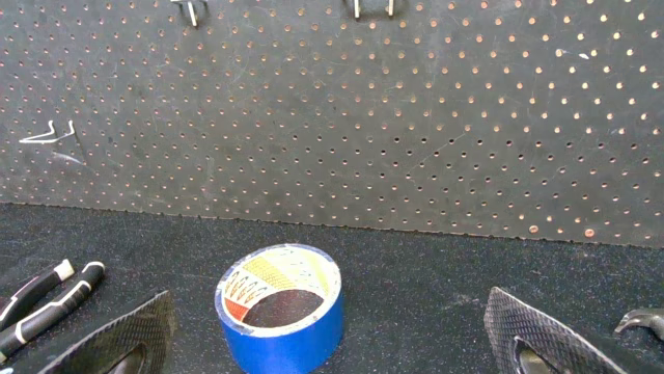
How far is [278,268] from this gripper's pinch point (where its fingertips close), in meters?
0.199

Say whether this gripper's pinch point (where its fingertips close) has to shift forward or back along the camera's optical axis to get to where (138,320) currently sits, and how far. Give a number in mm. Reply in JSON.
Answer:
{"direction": "back", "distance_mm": 20}

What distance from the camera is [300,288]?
0.990ft

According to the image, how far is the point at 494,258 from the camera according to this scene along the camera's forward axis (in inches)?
13.08

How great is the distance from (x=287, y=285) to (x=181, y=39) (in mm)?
255

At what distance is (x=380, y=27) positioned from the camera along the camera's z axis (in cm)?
29.1

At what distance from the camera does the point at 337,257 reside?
1.130ft

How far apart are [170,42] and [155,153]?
127 mm

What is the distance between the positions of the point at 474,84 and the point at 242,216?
0.284 meters

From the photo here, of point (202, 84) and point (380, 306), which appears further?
point (202, 84)

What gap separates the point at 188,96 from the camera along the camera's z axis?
352 millimetres

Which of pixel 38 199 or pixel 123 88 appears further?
pixel 38 199

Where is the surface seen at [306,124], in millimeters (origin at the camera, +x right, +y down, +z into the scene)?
(-23, -66, 341)

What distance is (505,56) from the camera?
28.3 centimetres

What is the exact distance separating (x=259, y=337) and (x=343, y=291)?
0.108 meters

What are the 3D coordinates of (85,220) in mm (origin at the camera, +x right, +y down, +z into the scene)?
(-307, 38, 423)

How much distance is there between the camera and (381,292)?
30.2cm

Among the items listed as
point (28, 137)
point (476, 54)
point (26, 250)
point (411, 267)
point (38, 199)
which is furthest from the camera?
point (38, 199)

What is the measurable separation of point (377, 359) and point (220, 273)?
0.171 metres

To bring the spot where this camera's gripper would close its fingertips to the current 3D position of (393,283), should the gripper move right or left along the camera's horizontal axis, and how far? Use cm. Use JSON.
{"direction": "right", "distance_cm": 5.8}

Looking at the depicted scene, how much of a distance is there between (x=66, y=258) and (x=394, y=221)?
1.165 ft

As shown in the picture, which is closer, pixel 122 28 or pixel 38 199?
pixel 122 28

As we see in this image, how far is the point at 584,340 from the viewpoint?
6.6 cm

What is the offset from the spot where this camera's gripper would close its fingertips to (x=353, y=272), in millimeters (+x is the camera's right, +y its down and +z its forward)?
(22, 48, 225)

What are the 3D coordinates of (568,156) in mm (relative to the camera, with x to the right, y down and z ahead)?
(217, -31, 308)

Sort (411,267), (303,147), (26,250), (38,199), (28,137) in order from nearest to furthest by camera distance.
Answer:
1. (411,267)
2. (303,147)
3. (26,250)
4. (28,137)
5. (38,199)

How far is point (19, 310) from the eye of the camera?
0.952ft
